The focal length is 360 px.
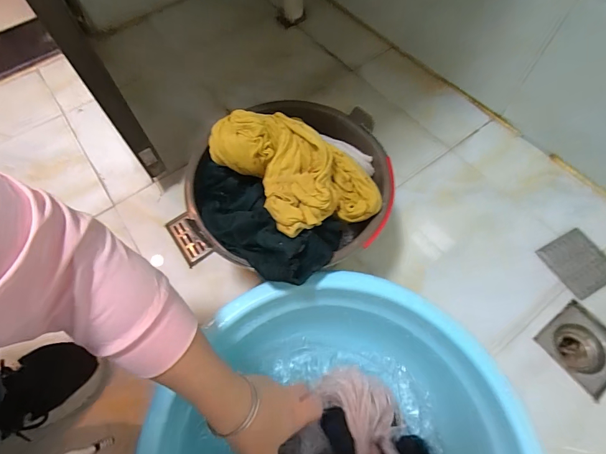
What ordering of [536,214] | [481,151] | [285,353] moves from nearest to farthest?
[285,353] → [536,214] → [481,151]

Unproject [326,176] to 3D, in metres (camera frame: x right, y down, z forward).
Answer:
(0.027, -0.061, 0.418)

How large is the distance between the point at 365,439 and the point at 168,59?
806 millimetres

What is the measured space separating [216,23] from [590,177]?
0.83 meters

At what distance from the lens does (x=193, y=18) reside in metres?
0.80

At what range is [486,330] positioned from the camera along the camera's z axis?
55.3 cm

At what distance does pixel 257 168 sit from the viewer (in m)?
0.42

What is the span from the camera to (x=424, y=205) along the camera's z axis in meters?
0.65

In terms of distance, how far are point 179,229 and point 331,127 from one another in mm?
333

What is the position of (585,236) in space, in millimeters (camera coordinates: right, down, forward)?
(454, 13, 591)

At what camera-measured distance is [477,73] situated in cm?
68.5

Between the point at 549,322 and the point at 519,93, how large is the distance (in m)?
0.39

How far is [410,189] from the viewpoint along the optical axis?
0.66m

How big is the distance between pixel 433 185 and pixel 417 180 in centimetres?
3.0

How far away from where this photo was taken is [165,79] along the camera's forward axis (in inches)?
31.45

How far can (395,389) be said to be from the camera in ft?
1.66

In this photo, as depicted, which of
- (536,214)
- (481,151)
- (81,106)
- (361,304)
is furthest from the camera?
(81,106)

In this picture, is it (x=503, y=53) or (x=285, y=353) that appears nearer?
(x=285, y=353)

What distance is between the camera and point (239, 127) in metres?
0.41

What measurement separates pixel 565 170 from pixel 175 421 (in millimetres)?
712

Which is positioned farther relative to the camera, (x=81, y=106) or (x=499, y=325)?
(x=81, y=106)

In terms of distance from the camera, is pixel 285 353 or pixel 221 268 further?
pixel 221 268

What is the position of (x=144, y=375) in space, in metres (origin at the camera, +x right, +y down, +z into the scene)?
(-0.139, 0.128, 0.314)
